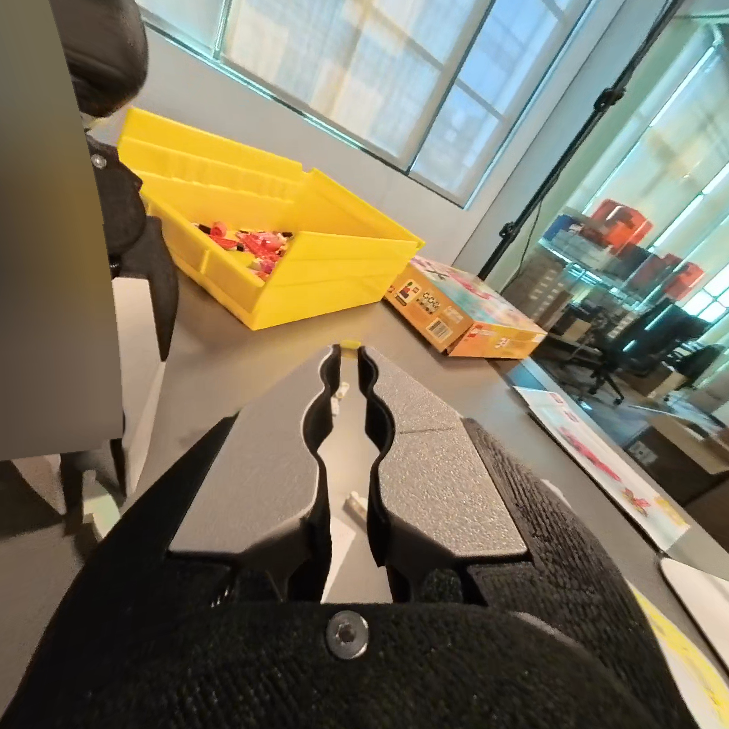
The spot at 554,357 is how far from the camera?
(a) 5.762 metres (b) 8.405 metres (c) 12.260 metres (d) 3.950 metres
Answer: (d) 3.950 metres
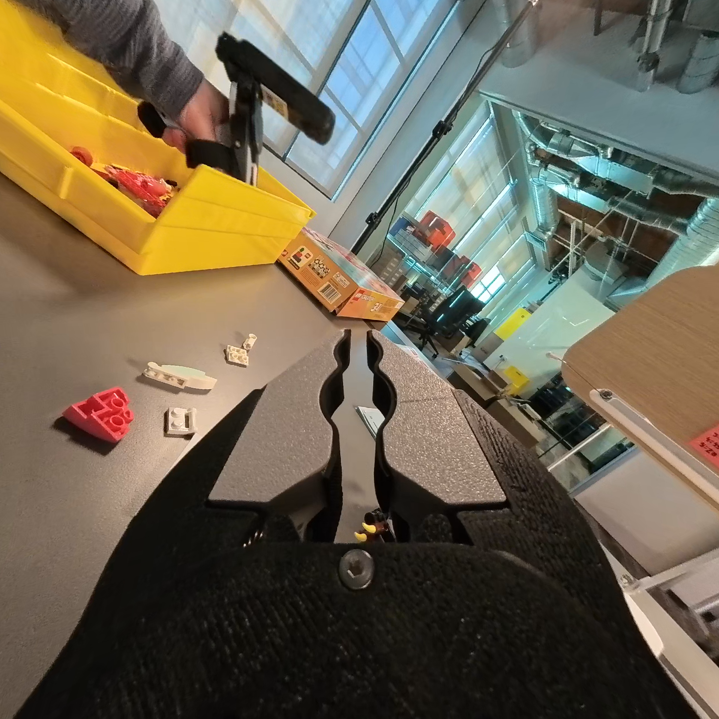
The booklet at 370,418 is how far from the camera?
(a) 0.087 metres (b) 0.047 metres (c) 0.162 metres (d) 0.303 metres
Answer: (d) 0.303 metres
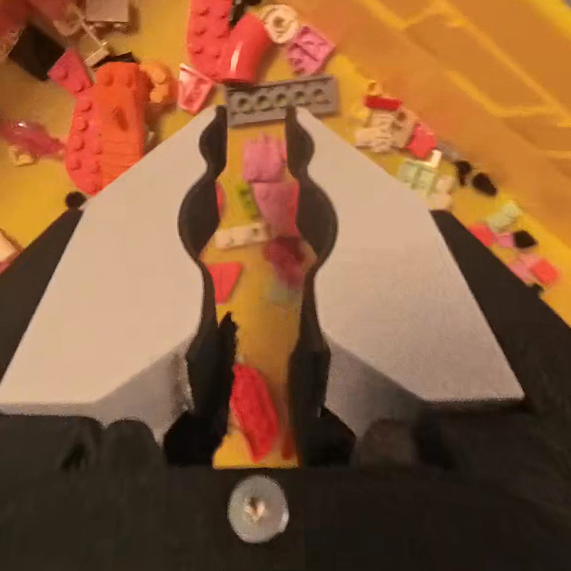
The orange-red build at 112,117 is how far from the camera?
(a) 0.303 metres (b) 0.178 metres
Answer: (b) 0.178 metres
